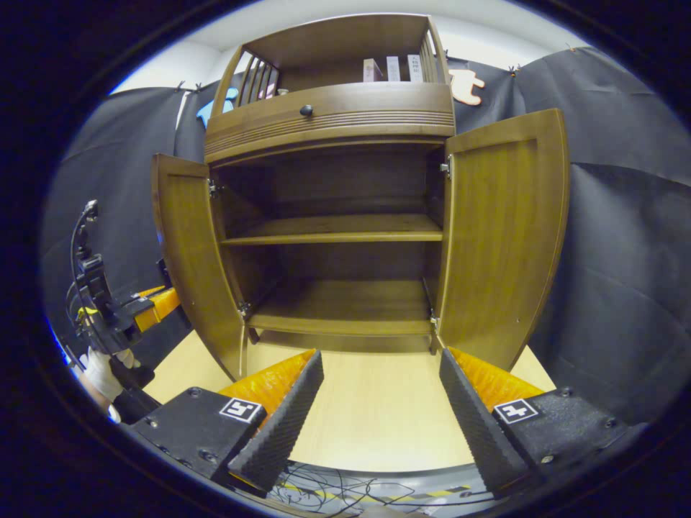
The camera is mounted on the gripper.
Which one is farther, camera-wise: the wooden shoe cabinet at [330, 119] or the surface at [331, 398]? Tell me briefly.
The surface at [331, 398] sits farther back.
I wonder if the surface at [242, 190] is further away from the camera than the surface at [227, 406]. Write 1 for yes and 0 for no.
1
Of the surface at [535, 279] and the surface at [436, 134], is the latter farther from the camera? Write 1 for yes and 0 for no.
1
